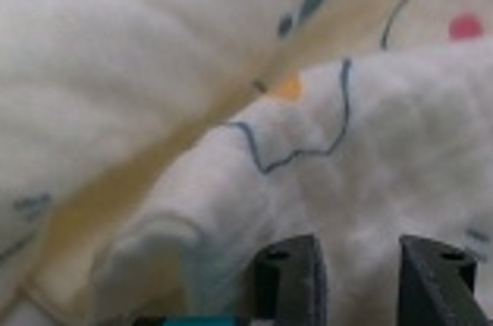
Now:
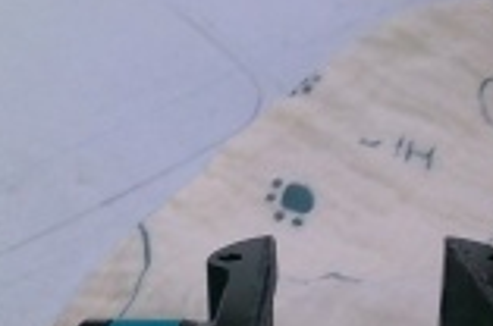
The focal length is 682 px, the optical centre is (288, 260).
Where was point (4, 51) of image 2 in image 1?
out of view
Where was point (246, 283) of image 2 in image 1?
on the gripper
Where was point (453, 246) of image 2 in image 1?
on the gripper
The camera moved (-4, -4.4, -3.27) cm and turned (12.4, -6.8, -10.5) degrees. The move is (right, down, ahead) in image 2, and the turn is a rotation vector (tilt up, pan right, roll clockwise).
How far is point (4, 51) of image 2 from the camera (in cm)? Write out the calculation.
Same point in image 1: out of view, so can't triangulate
Depth: about 23.8 cm
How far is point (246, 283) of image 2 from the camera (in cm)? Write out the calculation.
Same point in image 1: it moves with the camera, so can't triangulate
Depth: about 9.1 cm
